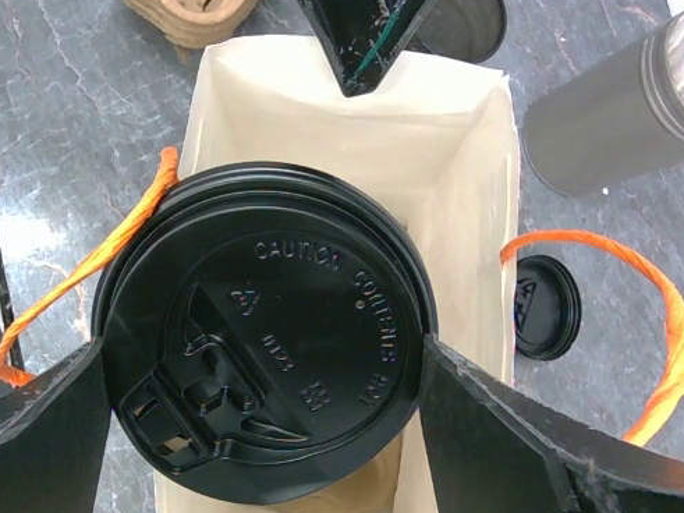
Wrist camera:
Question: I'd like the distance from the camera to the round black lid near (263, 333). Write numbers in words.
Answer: Fourteen centimetres

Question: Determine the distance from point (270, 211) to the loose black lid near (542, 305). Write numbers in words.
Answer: Forty-eight centimetres

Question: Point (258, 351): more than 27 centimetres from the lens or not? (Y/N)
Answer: N

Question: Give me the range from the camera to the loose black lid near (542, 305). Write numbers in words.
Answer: Fifty-six centimetres

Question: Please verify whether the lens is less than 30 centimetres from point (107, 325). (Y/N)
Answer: Y

